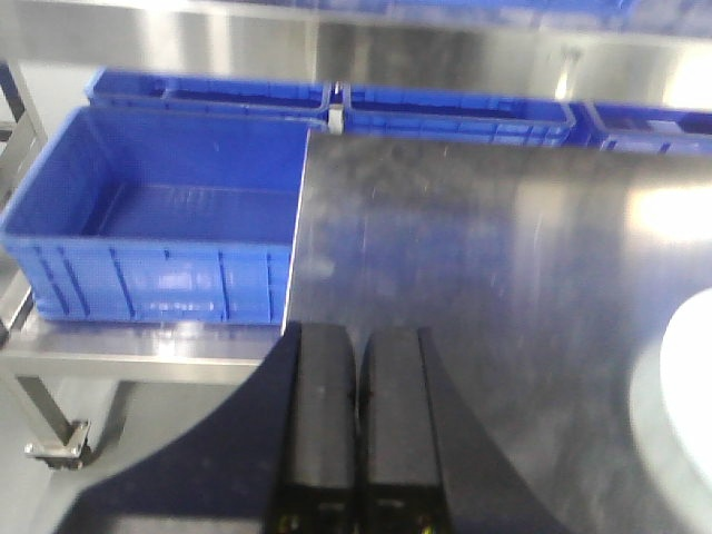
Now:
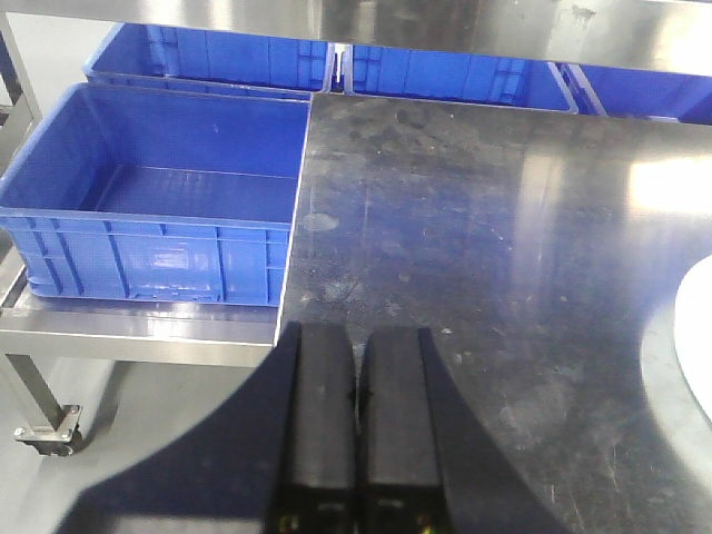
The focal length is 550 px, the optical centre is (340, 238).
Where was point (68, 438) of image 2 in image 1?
[77, 453]
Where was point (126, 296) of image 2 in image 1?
[131, 317]
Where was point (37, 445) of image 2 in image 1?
[47, 461]
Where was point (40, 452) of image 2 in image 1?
[50, 466]
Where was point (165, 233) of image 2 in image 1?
[168, 257]
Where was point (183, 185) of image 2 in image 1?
[185, 202]
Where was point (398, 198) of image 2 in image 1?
[394, 239]
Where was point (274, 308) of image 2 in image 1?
[276, 327]
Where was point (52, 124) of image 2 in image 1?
[55, 149]
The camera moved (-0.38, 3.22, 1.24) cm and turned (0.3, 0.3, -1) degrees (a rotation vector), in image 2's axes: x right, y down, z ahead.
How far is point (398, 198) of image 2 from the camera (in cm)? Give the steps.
Match in image 1: (394, 239)
Lens distortion: small
Corrected for the turn = (394, 239) rotated by (-0.3, -0.3, 1) degrees = (391, 243)
Disparity in y = 243 − 198 = 45 px
Pixels from centre = 243 − 238 = 5 px
Depth = (focal length × move down − pixels from centre × move ahead) / disparity = (550 × 3.22 − 5 × 1.24) / 45 = (1771 − 6.2) / 45 = 1764.8 / 45 = 39.2 cm
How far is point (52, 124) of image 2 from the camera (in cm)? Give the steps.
Match in image 1: (55, 149)
Lens distortion: small
Corrected for the turn = (55, 149) rotated by (-0.3, -0.3, 1) degrees = (53, 147)
Disparity in y = 147 − 124 = 23 px
Pixels from centre = 147 − 238 = -91 px
Depth = (focal length × move down − pixels from centre × move ahead) / disparity = (550 × 3.22 − (-91) × 1.24) / 23 = (1771 − (-112.84)) / 23 = 1883.84 / 23 = 81.9 cm
